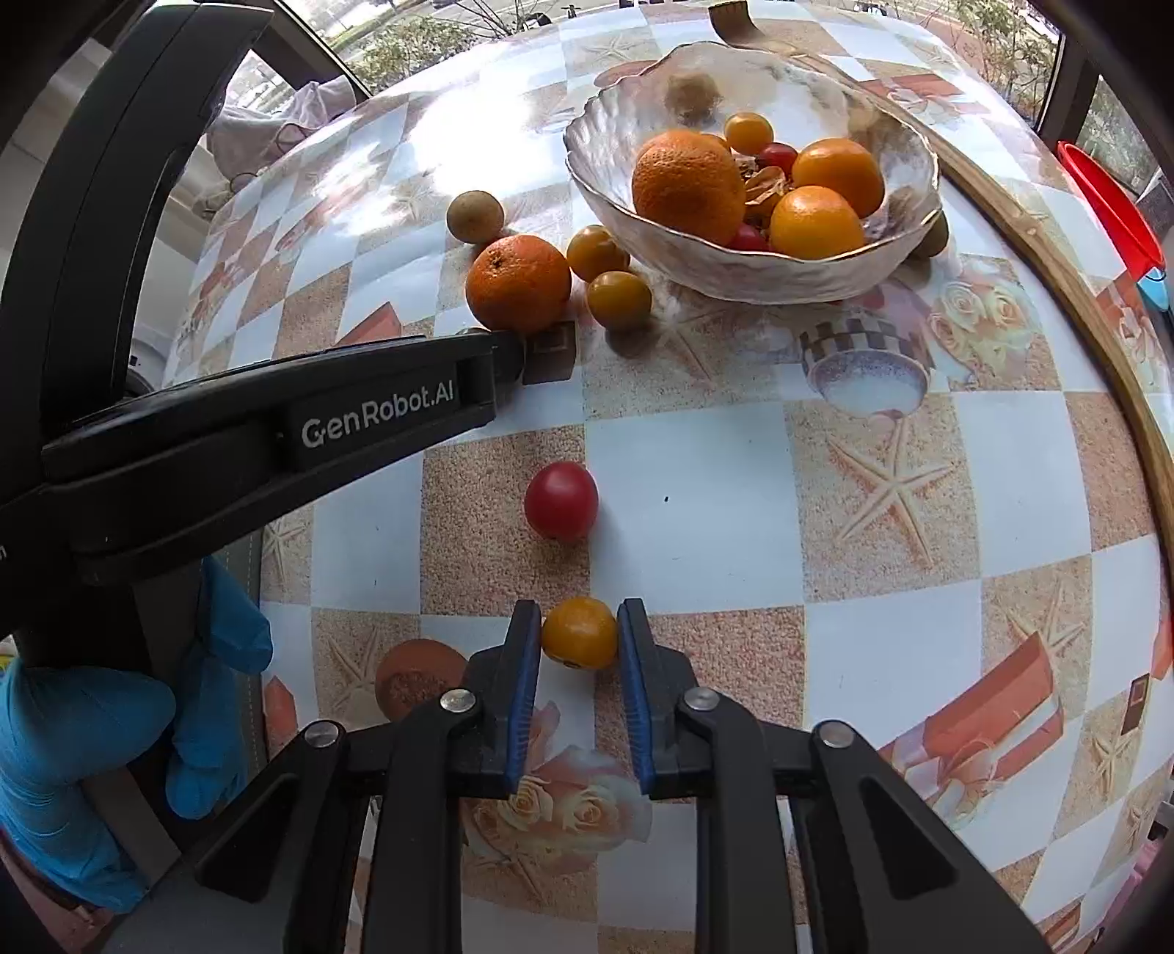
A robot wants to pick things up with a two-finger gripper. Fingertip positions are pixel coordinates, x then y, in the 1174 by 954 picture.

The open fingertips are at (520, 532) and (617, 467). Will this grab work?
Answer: Yes

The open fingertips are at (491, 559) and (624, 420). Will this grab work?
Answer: Yes

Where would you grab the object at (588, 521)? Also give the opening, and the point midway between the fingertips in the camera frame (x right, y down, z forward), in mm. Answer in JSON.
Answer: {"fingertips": [[512, 545], [633, 466]], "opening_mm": 47, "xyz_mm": [-1, 2, 142]}

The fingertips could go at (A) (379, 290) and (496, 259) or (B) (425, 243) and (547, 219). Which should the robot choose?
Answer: B

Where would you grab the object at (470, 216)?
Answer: [[473, 277], [494, 184]]

